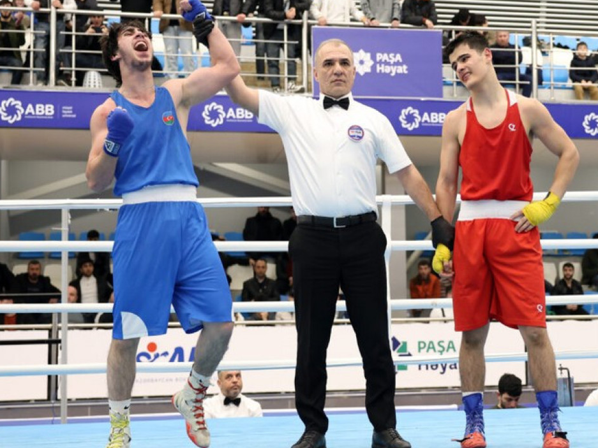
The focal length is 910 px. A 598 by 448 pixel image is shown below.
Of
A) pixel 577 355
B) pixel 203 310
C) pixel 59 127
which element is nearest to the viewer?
pixel 203 310

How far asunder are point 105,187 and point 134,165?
0.15m

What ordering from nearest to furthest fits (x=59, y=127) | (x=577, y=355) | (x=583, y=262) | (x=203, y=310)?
(x=203, y=310) → (x=577, y=355) → (x=59, y=127) → (x=583, y=262)

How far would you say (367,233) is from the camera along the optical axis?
11.1 feet

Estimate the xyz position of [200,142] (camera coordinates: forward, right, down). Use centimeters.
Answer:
(1194, -130, -107)

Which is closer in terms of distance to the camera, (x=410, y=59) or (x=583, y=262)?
(x=410, y=59)

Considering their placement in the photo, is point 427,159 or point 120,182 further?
point 427,159

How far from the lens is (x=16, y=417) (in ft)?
26.0

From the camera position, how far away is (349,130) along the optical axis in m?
3.39

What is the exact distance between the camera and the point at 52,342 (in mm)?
5928

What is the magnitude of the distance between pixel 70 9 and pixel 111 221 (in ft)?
15.5

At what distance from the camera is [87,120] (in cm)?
1040

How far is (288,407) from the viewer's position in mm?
8233

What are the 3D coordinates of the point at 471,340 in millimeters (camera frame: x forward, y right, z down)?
(3438, 659, 445)

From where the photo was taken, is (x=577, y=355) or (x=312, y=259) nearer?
(x=312, y=259)

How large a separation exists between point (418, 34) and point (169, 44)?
292 centimetres

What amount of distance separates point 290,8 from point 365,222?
7.74 m

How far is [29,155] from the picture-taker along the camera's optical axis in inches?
499

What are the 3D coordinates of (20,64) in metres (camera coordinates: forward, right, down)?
(10.78, -3.27, -1.88)

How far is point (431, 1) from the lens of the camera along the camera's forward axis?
38.3 ft

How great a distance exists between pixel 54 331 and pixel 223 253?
491 cm

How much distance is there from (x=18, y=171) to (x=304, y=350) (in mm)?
12172

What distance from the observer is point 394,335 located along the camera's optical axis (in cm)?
855
